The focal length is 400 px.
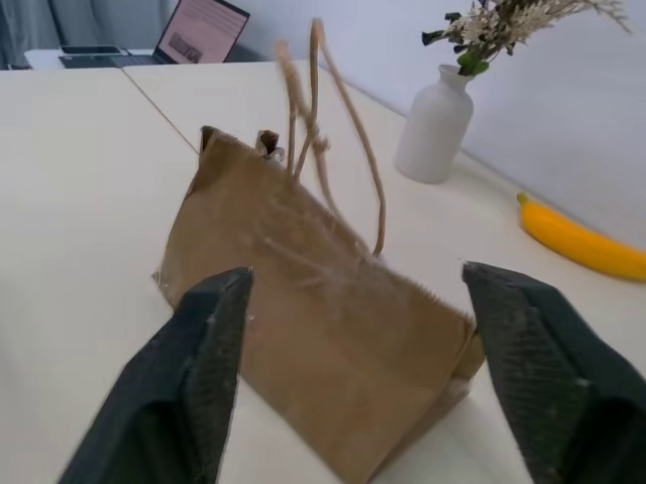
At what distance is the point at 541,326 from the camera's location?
68mm

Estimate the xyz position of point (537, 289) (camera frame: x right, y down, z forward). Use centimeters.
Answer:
(4.3, 0.9, 7.7)

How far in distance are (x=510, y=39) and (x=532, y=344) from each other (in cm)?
46.6

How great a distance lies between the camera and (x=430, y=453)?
23.5 cm

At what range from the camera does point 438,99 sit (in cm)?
48.3

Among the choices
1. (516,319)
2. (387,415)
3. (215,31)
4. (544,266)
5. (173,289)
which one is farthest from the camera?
(215,31)

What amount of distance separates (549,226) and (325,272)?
36.4cm

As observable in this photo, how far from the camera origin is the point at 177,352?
0.065 meters

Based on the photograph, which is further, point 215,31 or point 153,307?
point 215,31

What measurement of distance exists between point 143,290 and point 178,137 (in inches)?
10.30

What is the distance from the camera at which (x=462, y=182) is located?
0.555 metres

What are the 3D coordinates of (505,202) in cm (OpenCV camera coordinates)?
(25.5, -5.3, 53.3)

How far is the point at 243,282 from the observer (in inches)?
3.74

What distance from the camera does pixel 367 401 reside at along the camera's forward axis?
211 mm

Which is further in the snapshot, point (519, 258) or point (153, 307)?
point (519, 258)

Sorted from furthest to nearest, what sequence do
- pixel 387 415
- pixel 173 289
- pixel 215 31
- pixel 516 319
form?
pixel 215 31
pixel 173 289
pixel 387 415
pixel 516 319

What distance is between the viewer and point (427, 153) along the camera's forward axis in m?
0.516

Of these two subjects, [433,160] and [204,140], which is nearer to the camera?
[204,140]

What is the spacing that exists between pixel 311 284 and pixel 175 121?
15.96 inches

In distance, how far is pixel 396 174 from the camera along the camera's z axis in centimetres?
53.1

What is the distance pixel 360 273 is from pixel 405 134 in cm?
36.5

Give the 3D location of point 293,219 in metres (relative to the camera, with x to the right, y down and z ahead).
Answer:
(-0.013, -0.012, 0.222)
